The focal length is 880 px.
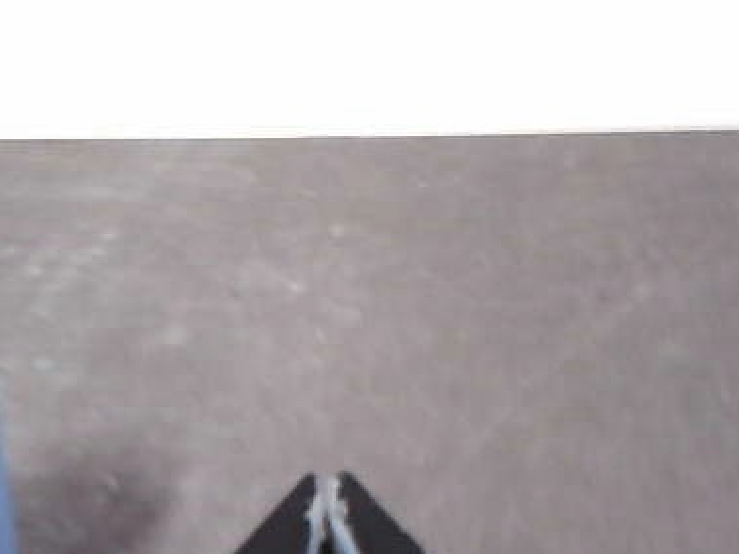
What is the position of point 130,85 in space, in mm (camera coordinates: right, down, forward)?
(-206, -166, 768)

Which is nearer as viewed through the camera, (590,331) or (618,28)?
(590,331)

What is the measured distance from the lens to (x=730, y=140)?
2.332ft

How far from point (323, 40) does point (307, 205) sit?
16.6cm

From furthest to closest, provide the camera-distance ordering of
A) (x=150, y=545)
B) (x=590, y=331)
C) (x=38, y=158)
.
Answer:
(x=38, y=158)
(x=590, y=331)
(x=150, y=545)

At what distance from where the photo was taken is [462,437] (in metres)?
0.411

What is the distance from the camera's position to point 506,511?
0.367 meters

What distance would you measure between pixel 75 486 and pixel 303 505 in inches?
12.39

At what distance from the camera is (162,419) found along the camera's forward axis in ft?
1.415

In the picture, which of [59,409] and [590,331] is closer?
[59,409]

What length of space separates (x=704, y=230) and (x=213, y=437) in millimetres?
345

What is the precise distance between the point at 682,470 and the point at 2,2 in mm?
648

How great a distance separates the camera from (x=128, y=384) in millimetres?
460

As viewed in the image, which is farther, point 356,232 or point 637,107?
point 637,107

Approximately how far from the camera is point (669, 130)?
2.417 feet

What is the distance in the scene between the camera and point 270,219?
2.059ft

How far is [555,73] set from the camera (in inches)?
28.64

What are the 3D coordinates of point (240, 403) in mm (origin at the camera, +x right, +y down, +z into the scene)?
(-65, 64, 441)

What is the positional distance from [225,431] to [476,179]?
325mm

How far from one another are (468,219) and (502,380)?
0.612ft

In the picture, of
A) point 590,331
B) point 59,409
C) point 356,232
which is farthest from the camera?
point 356,232

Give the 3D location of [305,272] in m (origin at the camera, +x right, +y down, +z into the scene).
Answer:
(-0.040, -0.003, 0.558)

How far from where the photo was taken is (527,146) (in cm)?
72.6
